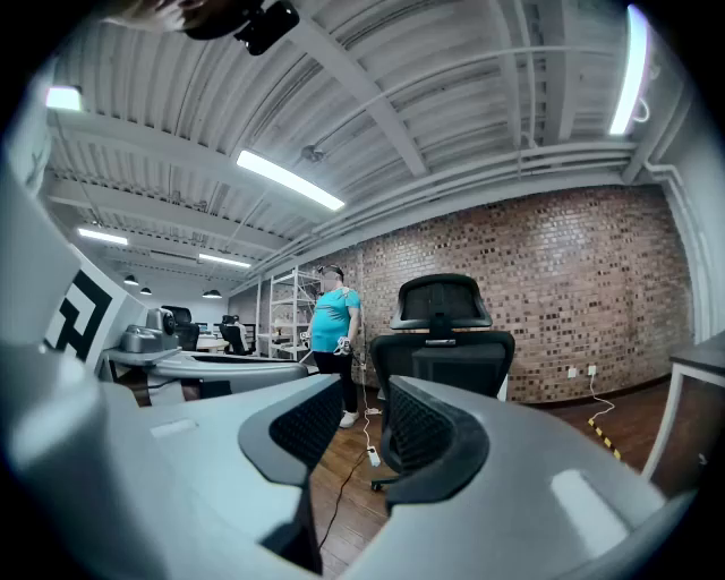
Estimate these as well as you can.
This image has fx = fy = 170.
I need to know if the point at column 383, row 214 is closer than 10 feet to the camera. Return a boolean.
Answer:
true
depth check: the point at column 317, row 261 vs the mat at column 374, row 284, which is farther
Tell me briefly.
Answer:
This photo doesn't show any mat.
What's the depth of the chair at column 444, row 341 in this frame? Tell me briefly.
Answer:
It's roughly 1.6 feet from the lens.
